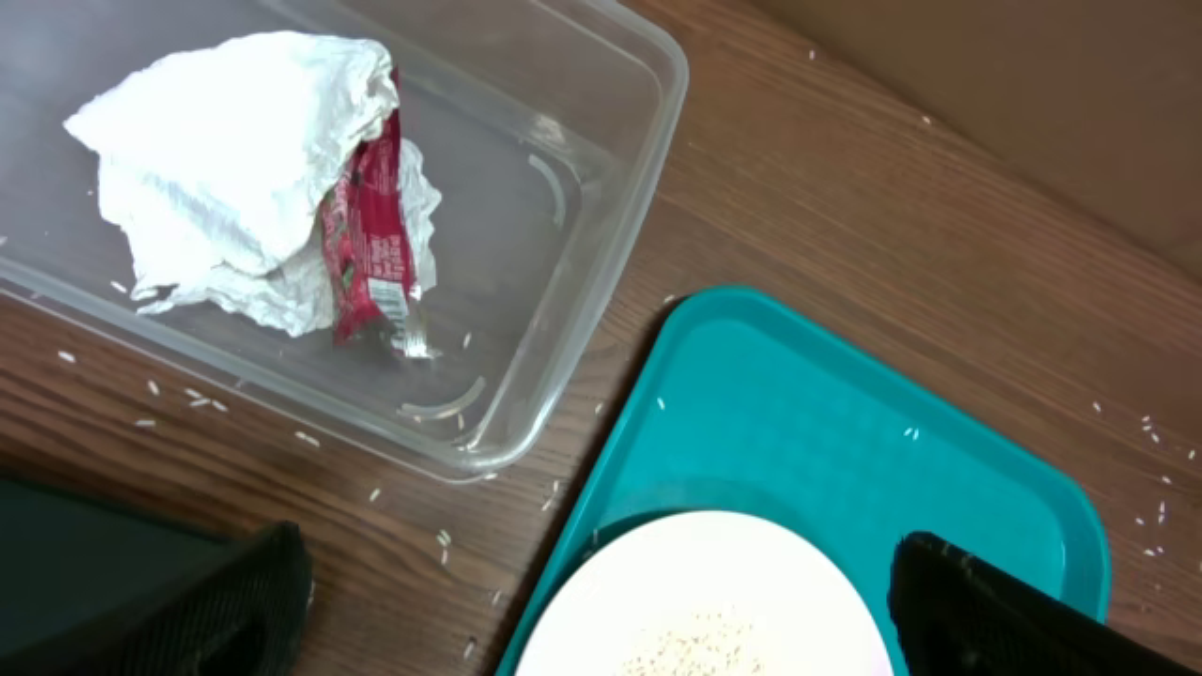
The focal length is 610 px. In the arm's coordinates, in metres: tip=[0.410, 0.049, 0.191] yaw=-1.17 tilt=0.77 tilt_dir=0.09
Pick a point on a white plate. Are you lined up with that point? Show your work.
White plate: pixel (707, 573)
Going straight down, the gripper lands at: (474, 521)
Gap right in the image ≈ 0.109 m
Gap up in the image ≈ -0.022 m
Image right, in the arm's axes = (cos(yaw), sin(yaw)) = (cos(-1.17), sin(-1.17)) = (0.390, -0.921)
Image up, in the arm's axes = (-sin(yaw), cos(yaw)) = (0.921, 0.390)
Move = gap right × image right + gap up × image up = 0.109 × (0.390, -0.921) + (-0.022) × (0.921, 0.390) = (0.022, -0.109) m
Target = tip + move = (0.410, 0.049) + (0.022, -0.109) = (0.432, -0.060) m
Distance to move = √(0.022² + (-0.109)²) = 0.111 m
Lined up (within 0.02 m)? 0.111 ≥ 0.02, so no
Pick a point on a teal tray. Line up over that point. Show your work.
Teal tray: pixel (774, 440)
Going straight down, the gripper lands at: (474, 521)
Gap right in the image ≈ 0.155 m
Gap up in the image ≈ 0.043 m
Image right, in the arm's axes = (cos(yaw), sin(yaw)) = (cos(-1.17), sin(-1.17)) = (0.390, -0.921)
Image up, in the arm's axes = (-sin(yaw), cos(yaw)) = (0.921, 0.390)
Move = gap right × image right + gap up × image up = 0.155 × (0.390, -0.921) + 0.043 × (0.921, 0.390) = (0.100, -0.126) m
Target = tip + move = (0.410, 0.049) + (0.100, -0.126) = (0.510, -0.077) m
Distance to move = √(0.100² + (-0.126)²) = 0.161 m
Lined up already (within 0.02 m)? 0.161 ≥ 0.02, so no
